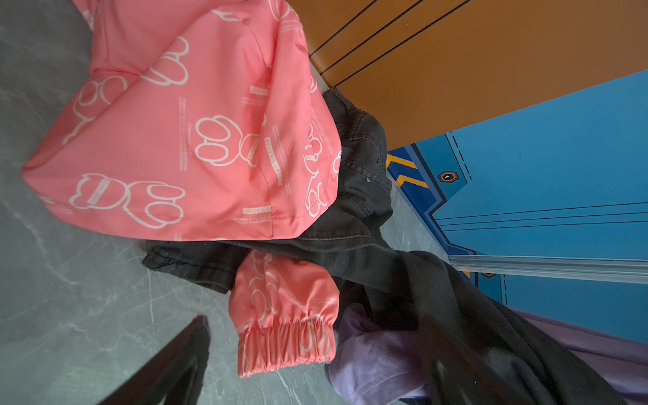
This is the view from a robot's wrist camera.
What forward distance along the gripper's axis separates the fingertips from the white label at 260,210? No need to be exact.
13 cm.

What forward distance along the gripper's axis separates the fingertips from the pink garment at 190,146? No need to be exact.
12 cm.

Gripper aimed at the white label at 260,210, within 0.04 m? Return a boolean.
False

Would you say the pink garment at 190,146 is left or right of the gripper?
Left.

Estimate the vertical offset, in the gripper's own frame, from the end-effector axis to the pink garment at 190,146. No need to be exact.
Up by 4 cm.

